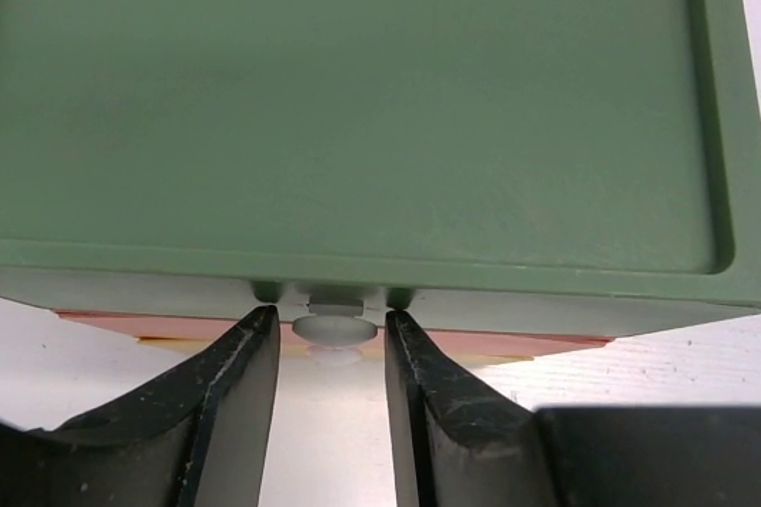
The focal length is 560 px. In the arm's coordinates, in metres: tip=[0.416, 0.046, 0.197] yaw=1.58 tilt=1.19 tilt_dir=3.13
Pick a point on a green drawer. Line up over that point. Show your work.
Green drawer: at (479, 121)
Going straight down, the gripper lands at: (329, 322)
Gap right in the image ≈ 0.031 m
Gap up in the image ≈ 0.036 m
Image right, in the arm's axes = (cos(yaw), sin(yaw)) = (cos(1.58), sin(1.58)) = (-0.009, 1.000)
Image up, in the arm's axes = (-sin(yaw), cos(yaw)) = (-1.000, -0.009)
Move = gap right * image right + gap up * image up = 0.031 * (-0.009, 1.000) + 0.036 * (-1.000, -0.009) = (-0.036, 0.031) m
Goal = tip + move = (0.416, 0.046) + (-0.036, 0.031) = (0.380, 0.077) m
Length of the move = sqrt((-0.036)^2 + 0.031^2) = 0.048 m
Lined up already (within 0.02 m)? 0.048 >= 0.02, so no
